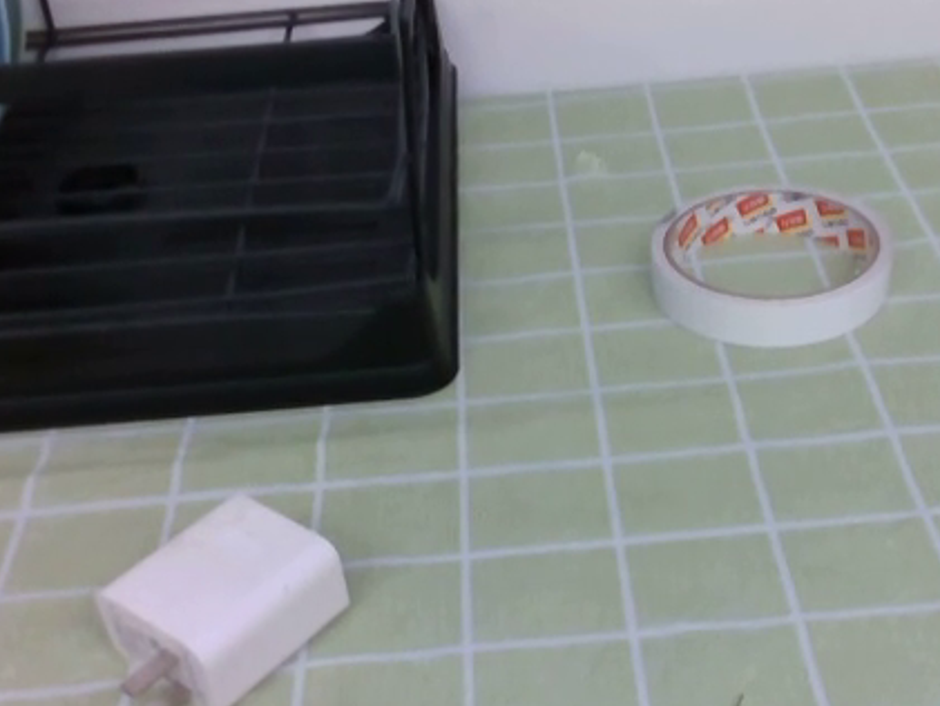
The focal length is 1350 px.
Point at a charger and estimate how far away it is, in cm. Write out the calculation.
Location: (222, 604)
Edges: (125, 677), (323, 536)
Span in the image = sqrt((323 - 125)^2 + (677 - 536)^2) = 243 px
Physical span ≈ 6.6 cm
Distance from the camera = focal length * physical span / span in the image = 1350 * 6.6 / 243 = 36.7 cm
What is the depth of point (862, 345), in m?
0.501
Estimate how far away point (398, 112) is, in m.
0.468
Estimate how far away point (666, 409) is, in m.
0.477
